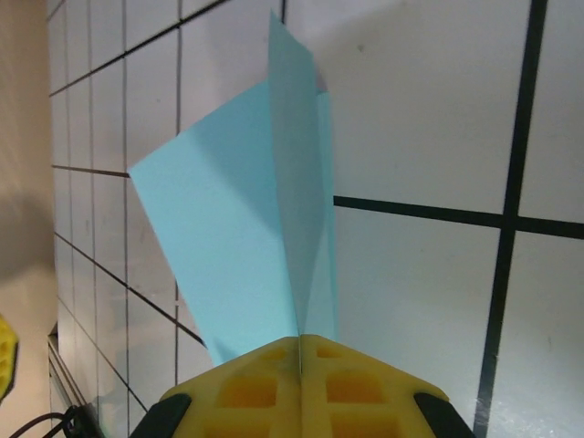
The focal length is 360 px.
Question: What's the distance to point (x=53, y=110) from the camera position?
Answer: 0.505 m

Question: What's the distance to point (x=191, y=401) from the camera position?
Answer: 0.062 m

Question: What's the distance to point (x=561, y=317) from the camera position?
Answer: 0.092 m

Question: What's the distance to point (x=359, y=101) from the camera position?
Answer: 0.133 m

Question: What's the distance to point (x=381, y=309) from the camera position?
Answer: 0.132 m

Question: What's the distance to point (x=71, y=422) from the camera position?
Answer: 0.481 m

